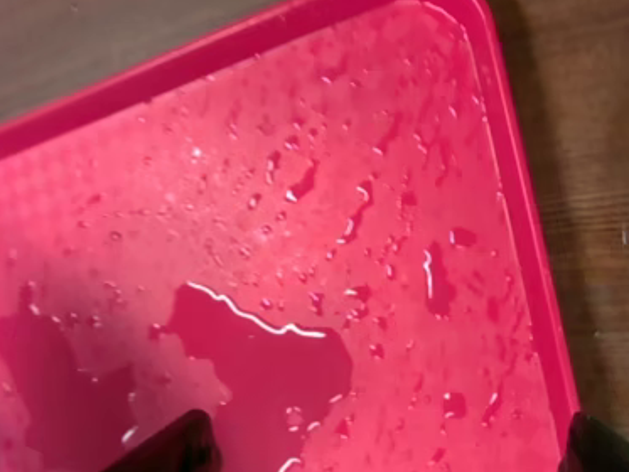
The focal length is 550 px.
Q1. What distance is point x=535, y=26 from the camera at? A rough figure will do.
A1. Estimated at 9 inches.

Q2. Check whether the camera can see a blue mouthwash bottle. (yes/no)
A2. no

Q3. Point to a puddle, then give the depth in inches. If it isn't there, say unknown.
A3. x=260, y=354, 12 inches

